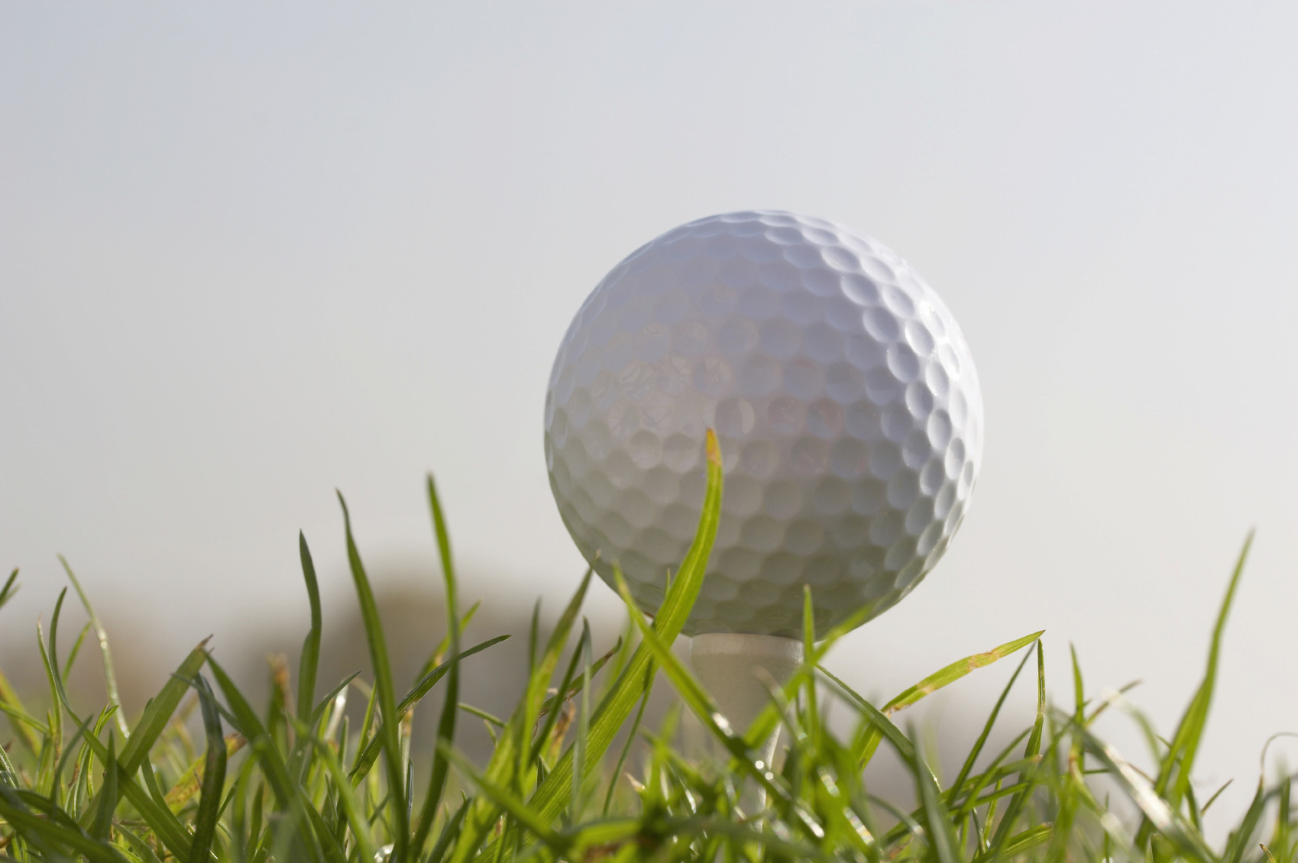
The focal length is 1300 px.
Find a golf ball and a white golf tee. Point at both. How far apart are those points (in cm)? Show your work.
Golf ball: pixel (779, 413), depth ≈ 12.2 cm
White golf tee: pixel (746, 681), depth ≈ 12.8 cm
Offset in the image plane ≈ 2.6 cm
Depth offset = 12.8 - 12.2 = 0.6 cm
Straight-line distance = √(offset in the image plane² + depth offset²) = √(2.6² + 0.6²) = 2.7 cm
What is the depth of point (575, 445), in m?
0.133
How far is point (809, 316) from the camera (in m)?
0.129
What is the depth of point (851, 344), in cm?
12.7
